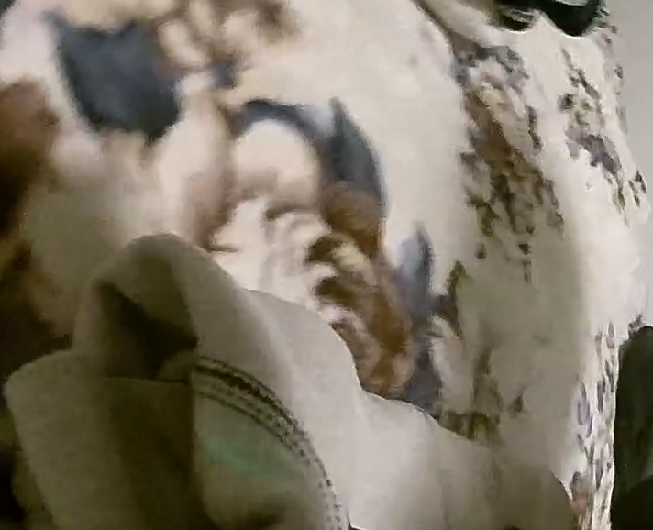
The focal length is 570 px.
When you look at this photo, can you tell me which of the two, point [384, 24] or point [352, 128], is positioned farther away from the camera that took it? Reply in plain English. -> Point [384, 24] is further.
Need the farther of point [149, 135] and point [13, 464] from the camera. Reply in plain English. -> Point [149, 135] is further.
Pick the nearer of point [79, 0] and point [525, 285]. Reply in plain English. -> Point [79, 0], it seems.
How far does the camera sit from point [12, 231]? Reply in plain English. -> That's 124 millimetres.
Could you work out the distance between point [12, 231] and point [525, 285]? Reply in plain English. -> Best guess: 341 millimetres.
